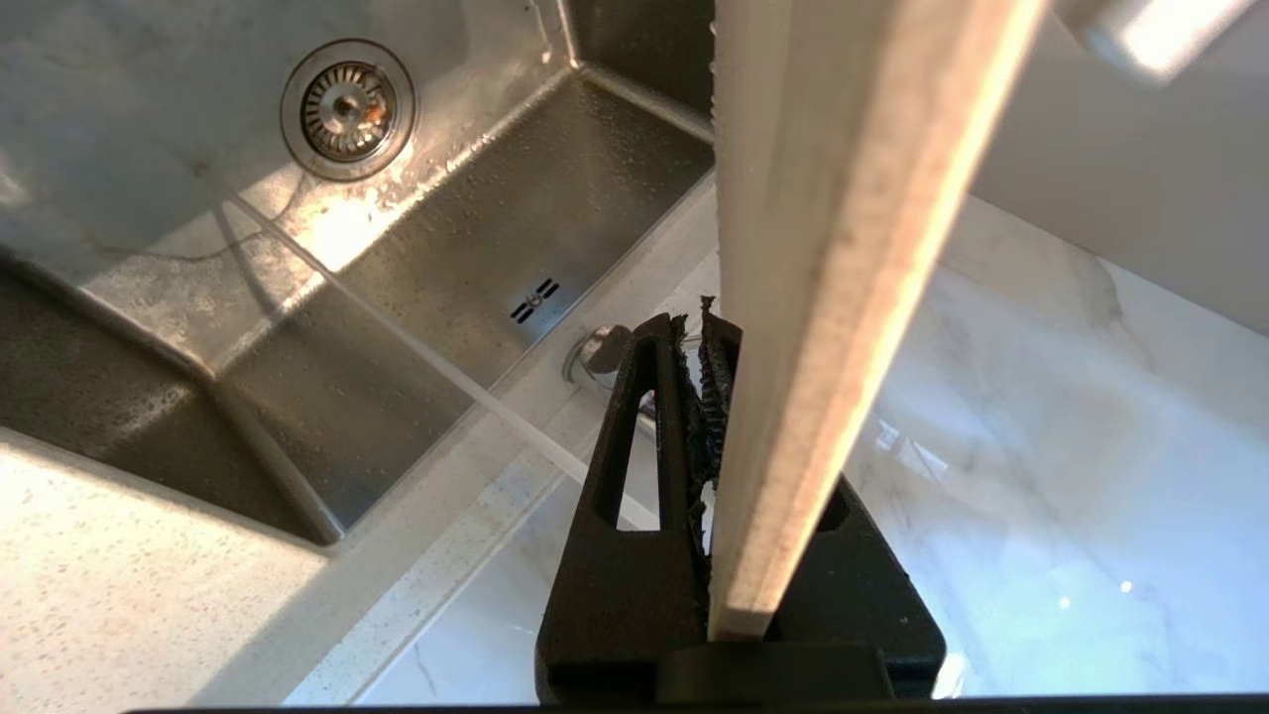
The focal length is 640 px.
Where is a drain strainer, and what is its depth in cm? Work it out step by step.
Pixel: (350, 92)
Endpoints: (347, 41), (347, 179)
Span in pixels = 179 - 41 = 138 px
Actual span: about 11.1 cm
Depth = focal length * actual span / span in pixels = 640 * 11.1 / 138 = 51.5 cm
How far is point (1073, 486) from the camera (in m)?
0.541
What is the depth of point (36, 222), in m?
0.393
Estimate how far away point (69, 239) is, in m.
0.411
